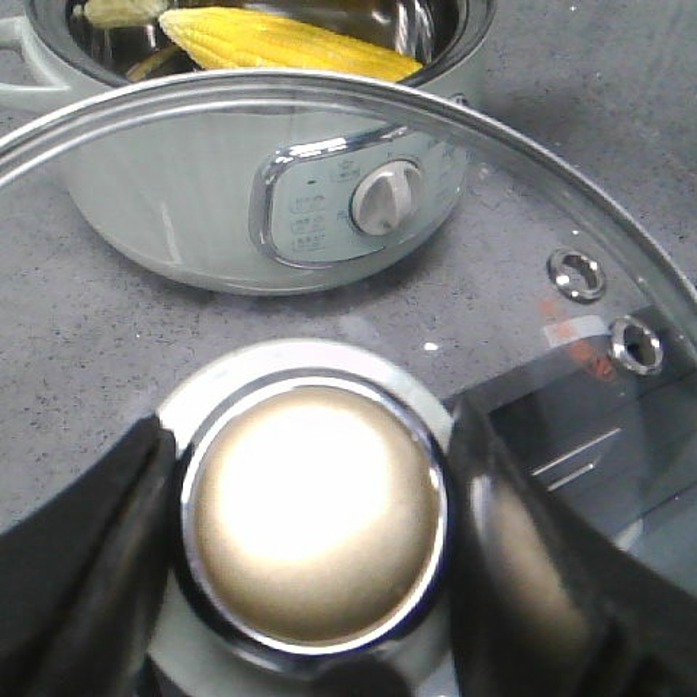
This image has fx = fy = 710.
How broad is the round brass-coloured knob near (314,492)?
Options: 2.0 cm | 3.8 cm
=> 3.8 cm
